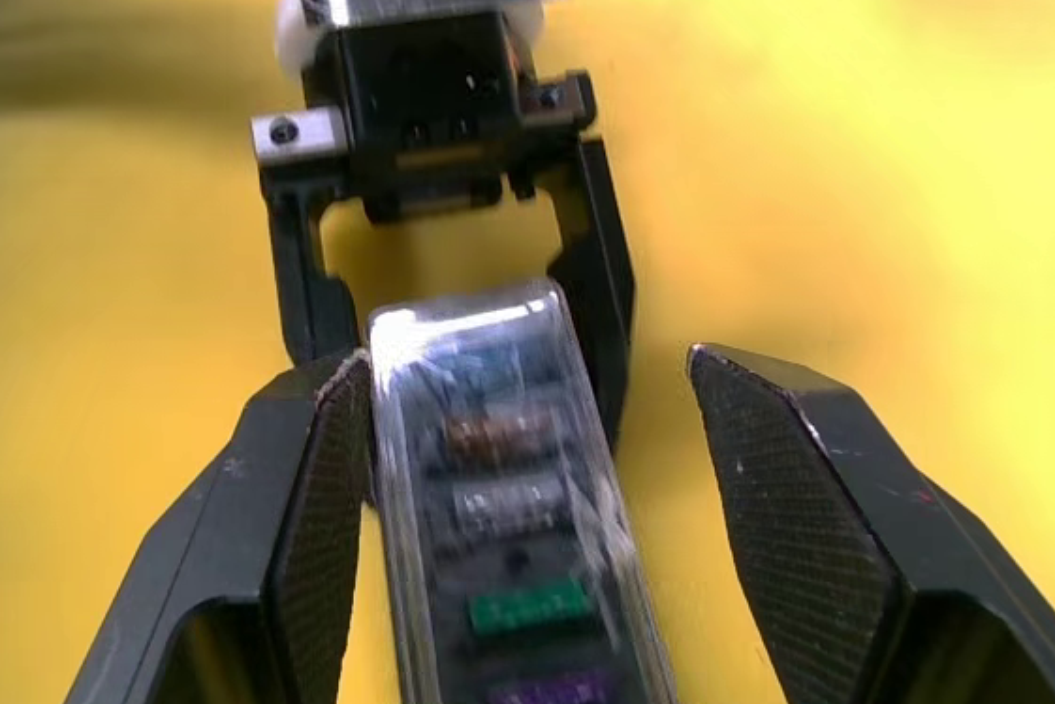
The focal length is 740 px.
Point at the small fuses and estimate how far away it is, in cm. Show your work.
Pixel: (523, 603)
Opposite edges: (470, 621), (588, 596)
Size in pixels = √((588 − 470)² + (621 − 596)²) = 121 px
Actual size ≈ 1.9 cm
Distance = focal length × actual size ÷ size in pixels = 740 × 1.9 ÷ 121 = 11.6 cm
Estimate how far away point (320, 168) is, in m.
0.162
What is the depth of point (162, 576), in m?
0.060
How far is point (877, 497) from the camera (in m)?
0.064
